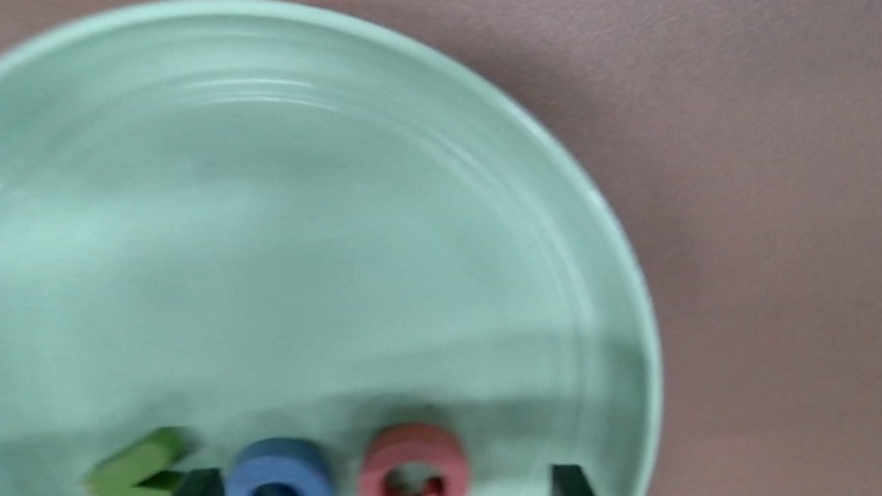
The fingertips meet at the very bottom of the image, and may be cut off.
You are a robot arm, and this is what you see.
**Question:** Give the sideways, vertical and forward/back distances from the fingertips to the pale green plate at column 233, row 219. Answer in a sentence.
**Answer:** To touch the pale green plate, the robot must shift its gripper 3.9 centimetres to the left, 6.8 centimetres up and 0.8 centimetres forward.

